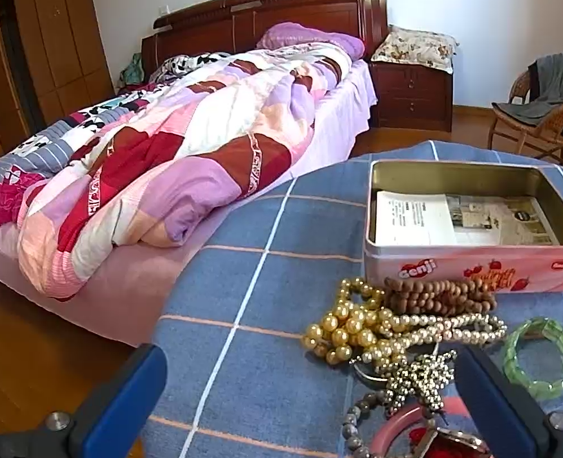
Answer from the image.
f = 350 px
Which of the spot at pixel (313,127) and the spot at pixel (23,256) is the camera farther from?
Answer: The spot at pixel (313,127) is further away.
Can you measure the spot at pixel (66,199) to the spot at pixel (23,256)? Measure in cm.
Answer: My estimate is 21.3 cm.
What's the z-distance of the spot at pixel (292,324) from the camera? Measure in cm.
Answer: 25.0 cm.
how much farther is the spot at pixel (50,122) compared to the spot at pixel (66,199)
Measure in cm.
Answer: Approximately 166.0 cm.
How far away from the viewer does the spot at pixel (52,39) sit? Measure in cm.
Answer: Maybe 225.6 cm.
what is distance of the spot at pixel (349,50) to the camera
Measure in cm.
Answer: I'd say 176.9 cm.
